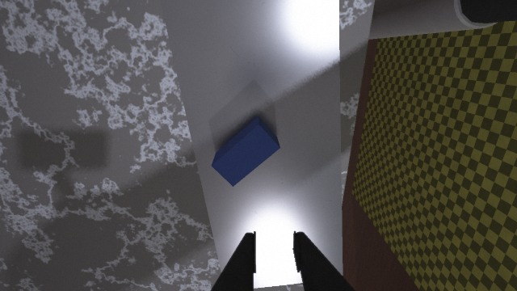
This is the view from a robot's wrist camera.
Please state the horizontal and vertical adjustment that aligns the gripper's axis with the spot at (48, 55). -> 308 mm left and 85 mm up
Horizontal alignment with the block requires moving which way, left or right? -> left
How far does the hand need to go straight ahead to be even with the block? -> 253 mm
